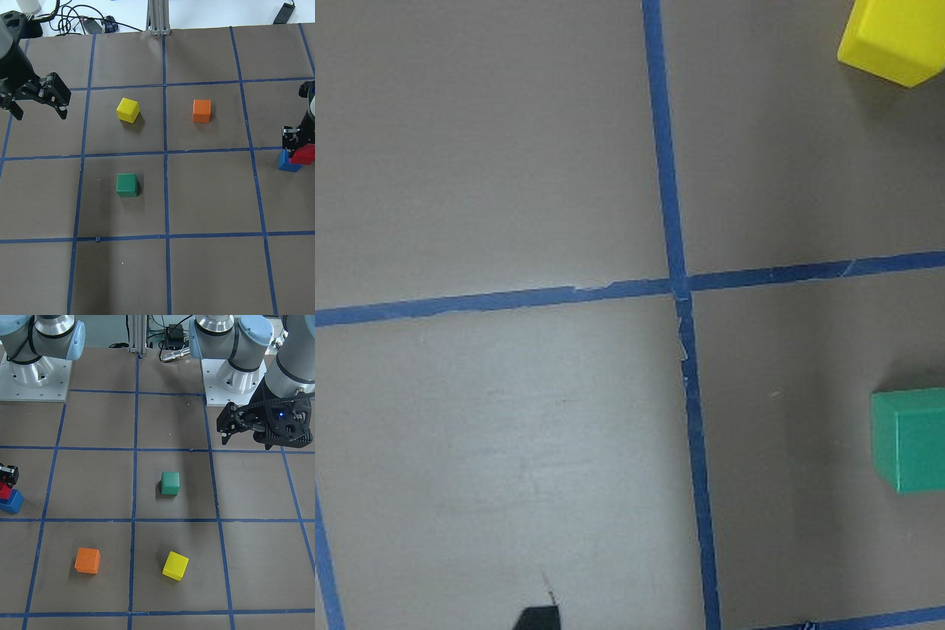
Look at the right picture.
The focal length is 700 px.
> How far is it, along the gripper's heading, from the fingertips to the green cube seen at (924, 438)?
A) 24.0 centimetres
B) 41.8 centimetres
A)
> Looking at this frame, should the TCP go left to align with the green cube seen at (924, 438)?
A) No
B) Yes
A)
